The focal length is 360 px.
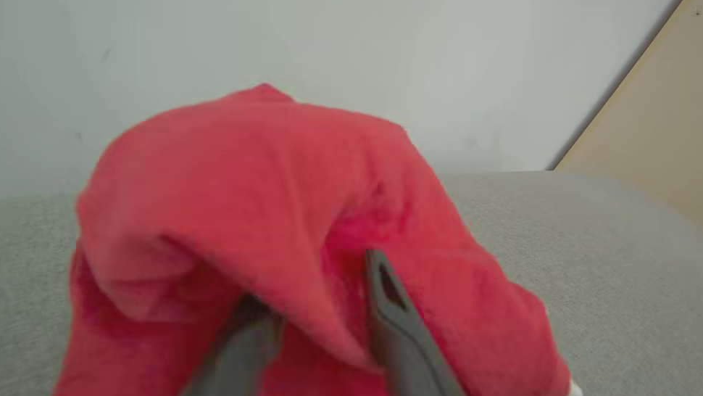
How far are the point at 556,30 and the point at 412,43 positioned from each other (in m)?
0.335

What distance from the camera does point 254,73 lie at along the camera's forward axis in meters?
0.441

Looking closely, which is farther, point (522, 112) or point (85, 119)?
point (522, 112)

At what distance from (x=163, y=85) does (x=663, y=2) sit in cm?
95.2

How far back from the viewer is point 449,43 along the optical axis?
0.576m

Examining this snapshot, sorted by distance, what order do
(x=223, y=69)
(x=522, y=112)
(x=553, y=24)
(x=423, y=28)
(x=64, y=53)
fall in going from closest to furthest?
1. (x=64, y=53)
2. (x=223, y=69)
3. (x=423, y=28)
4. (x=553, y=24)
5. (x=522, y=112)

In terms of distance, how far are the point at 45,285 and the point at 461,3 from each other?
23.19 inches

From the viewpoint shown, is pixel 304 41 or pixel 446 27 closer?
pixel 304 41

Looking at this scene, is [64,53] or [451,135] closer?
[64,53]

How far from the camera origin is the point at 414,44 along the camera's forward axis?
54.2 centimetres

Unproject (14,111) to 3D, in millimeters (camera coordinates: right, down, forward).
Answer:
(-337, -89, 328)

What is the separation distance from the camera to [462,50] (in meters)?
0.599

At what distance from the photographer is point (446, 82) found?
625 millimetres

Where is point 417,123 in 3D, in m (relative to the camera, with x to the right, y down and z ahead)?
(0.116, -0.131, 0.648)

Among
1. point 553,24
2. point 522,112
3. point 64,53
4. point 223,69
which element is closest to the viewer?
point 64,53

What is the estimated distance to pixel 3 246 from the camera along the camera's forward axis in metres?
0.135

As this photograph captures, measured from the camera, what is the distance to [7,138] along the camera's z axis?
0.336 meters

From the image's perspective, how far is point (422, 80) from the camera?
59.4 cm

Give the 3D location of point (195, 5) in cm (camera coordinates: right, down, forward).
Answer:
(-16.0, -19.7, 36.6)

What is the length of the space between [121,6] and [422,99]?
17.53 inches

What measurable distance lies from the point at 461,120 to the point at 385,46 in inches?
10.38

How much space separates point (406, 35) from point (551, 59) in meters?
0.384

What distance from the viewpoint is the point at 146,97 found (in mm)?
391
